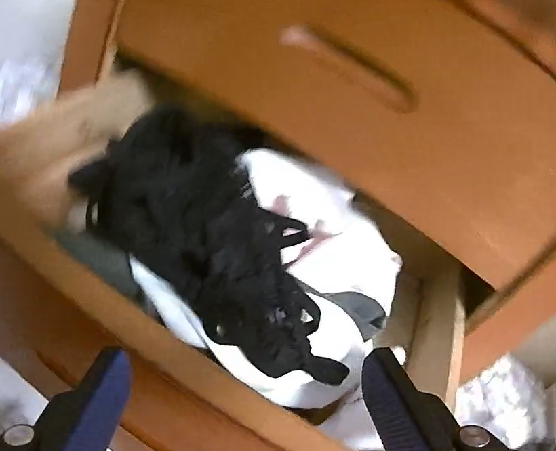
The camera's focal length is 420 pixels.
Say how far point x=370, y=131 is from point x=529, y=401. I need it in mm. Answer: Roughly 676 mm.
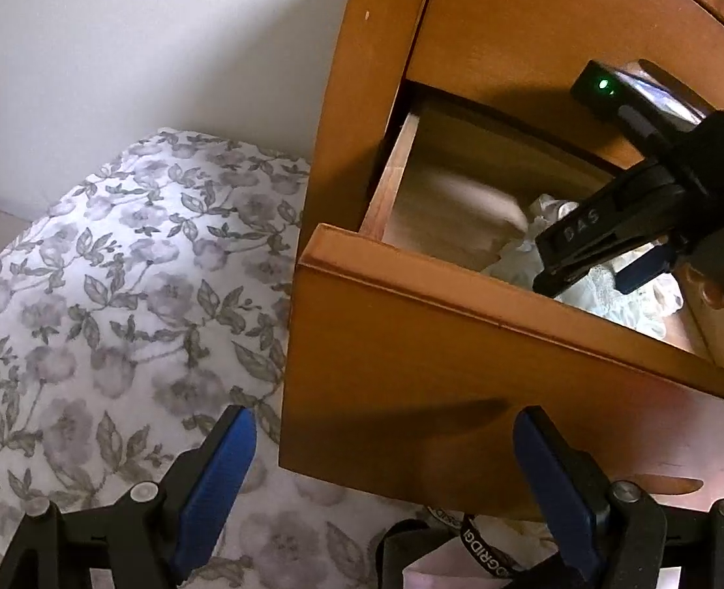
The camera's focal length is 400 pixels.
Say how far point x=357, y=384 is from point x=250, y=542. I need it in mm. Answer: Roughly 226 mm.
